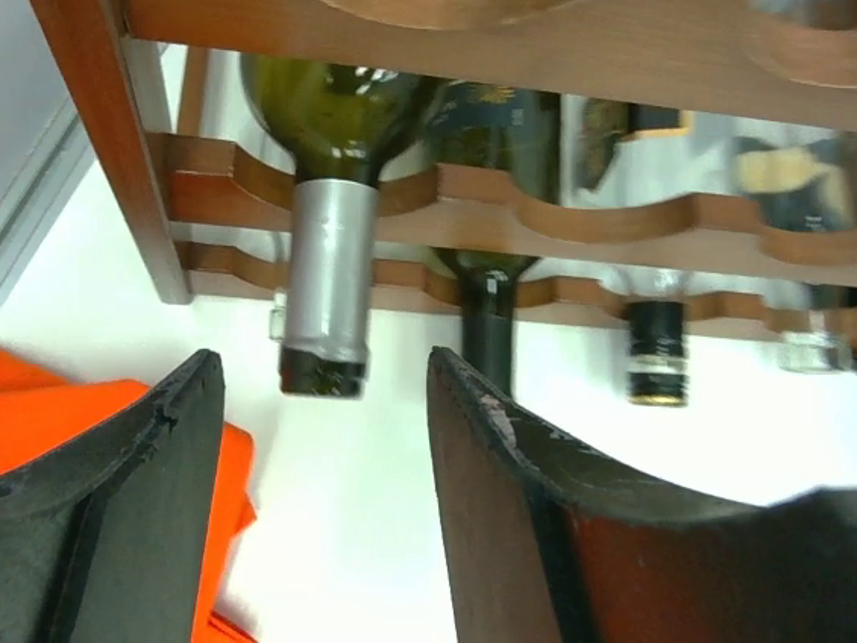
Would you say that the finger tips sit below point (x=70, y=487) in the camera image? no
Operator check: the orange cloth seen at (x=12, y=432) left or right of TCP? left
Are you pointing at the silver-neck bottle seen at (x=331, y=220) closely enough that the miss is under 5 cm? yes
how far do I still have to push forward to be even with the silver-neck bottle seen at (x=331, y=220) 6.9 cm
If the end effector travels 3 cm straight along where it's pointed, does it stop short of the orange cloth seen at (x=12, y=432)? yes
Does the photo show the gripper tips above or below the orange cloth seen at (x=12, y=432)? above
